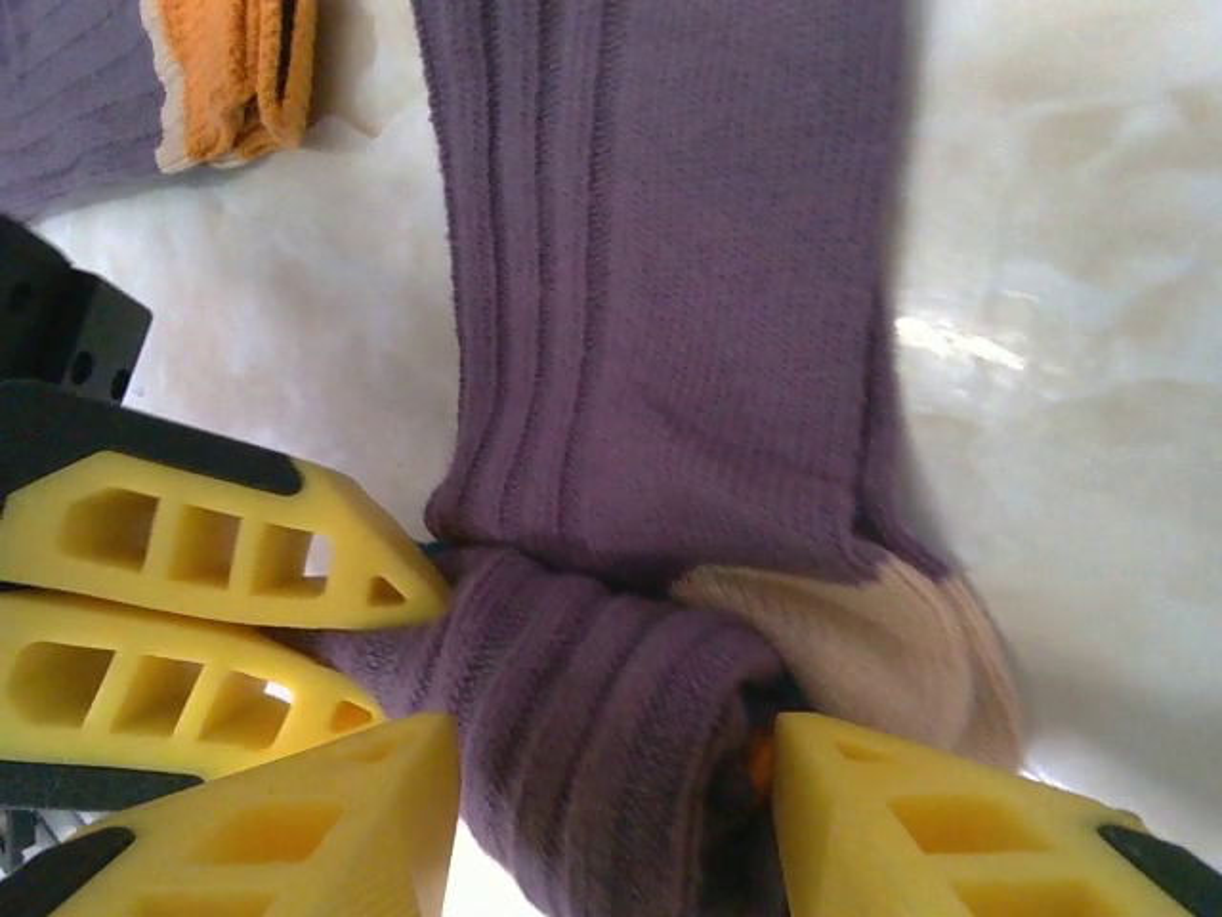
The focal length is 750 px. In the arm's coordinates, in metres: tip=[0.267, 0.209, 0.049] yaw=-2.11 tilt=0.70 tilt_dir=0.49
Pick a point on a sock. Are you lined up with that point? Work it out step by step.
Sock: pixel (125, 90)
Spot straight below the gripper: (621, 746)
Offset right in the picture ≈ -0.173 m
Offset up in the picture ≈ 0.124 m
Picture right, in the arm's axes = (cos(yaw), sin(yaw)) = (cos(-2.11), sin(-2.11)) = (-0.513, -0.858)
Picture up, in the arm's axes = (-sin(yaw), cos(yaw)) = (0.858, -0.513)
Move = offset right · picture right + offset up · picture up = -0.173 · (-0.513, -0.858) + 0.124 · (0.858, -0.513) = (0.195, 0.085) m
Goal = tip + move = (0.267, 0.209) + (0.195, 0.085) = (0.462, 0.294) m
Length of the move = √(0.195² + 0.085²) = 0.213 m
Lined up (within 0.02 m)? 0.213 ≥ 0.02, so no
